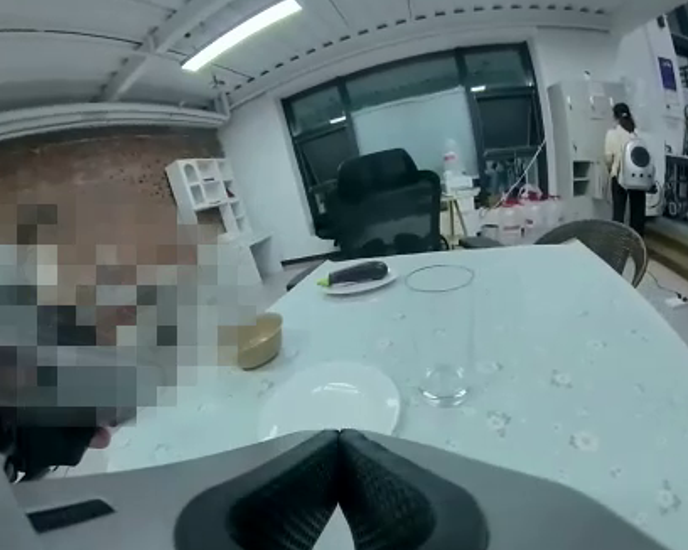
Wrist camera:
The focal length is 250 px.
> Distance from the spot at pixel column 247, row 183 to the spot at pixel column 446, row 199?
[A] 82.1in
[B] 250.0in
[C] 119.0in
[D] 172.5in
[C]
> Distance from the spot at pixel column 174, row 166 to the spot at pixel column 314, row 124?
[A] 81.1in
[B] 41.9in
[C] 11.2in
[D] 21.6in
[A]
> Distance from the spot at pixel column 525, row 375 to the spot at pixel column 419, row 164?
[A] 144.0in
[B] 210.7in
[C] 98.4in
[A]
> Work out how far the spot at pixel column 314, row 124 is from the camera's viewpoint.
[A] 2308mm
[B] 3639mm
[B]
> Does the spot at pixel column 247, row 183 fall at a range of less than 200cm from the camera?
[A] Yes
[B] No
[B]
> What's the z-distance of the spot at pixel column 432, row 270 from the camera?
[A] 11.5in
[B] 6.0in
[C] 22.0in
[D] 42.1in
[C]
